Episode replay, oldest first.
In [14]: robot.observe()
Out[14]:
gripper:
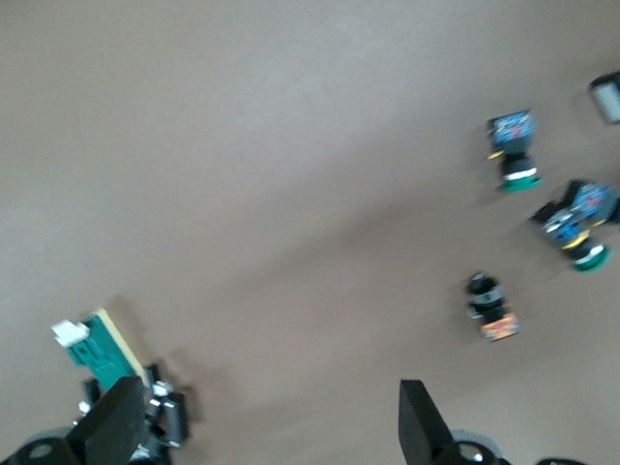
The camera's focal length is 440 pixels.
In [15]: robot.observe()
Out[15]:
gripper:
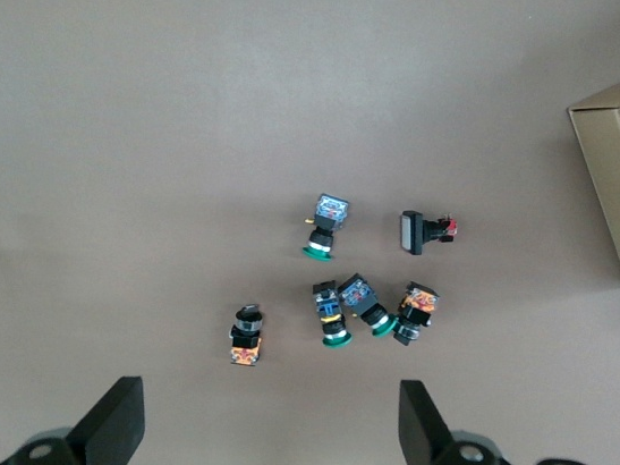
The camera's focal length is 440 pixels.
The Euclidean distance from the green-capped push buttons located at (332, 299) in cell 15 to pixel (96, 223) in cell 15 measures 31.7cm.
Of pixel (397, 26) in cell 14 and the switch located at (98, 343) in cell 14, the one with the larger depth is the switch located at (98, 343) in cell 14.
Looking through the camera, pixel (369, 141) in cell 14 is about 47.9cm away.
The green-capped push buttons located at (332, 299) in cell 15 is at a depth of 53.7cm.
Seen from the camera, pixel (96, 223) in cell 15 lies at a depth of 55.8cm.
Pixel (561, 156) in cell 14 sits 46.6cm from the camera.
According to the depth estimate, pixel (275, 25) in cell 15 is 50.4cm from the camera.
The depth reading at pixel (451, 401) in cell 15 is 59.8cm.
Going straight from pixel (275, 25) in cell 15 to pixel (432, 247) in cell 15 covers 32.8cm.
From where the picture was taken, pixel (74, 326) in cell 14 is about 53.3cm away.
